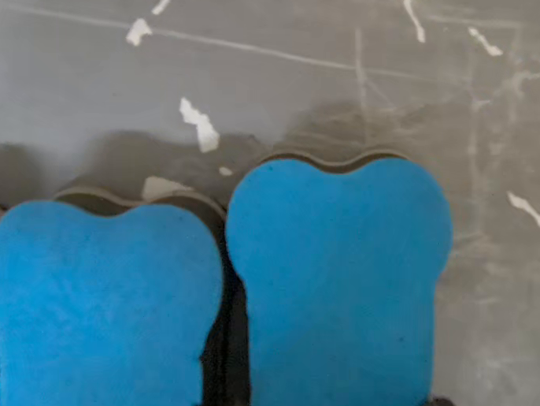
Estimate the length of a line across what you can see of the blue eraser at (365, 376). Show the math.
Real size ≈ 3.0 cm
Edges: (250, 376), (431, 376)
Size in pixels = 431 - 250 = 181 px
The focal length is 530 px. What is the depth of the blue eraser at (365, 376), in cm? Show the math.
Distance = focal length × real size / size in pixels = 530 × 3.0 / 181 = 8.8 cm
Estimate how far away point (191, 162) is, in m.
0.107
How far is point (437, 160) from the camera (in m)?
0.109
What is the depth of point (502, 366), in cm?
11.1
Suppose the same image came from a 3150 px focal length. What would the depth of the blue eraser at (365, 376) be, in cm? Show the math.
Distance = focal length × real size / size in pixels = 3150 × 3.0 / 181 = 52.2 cm
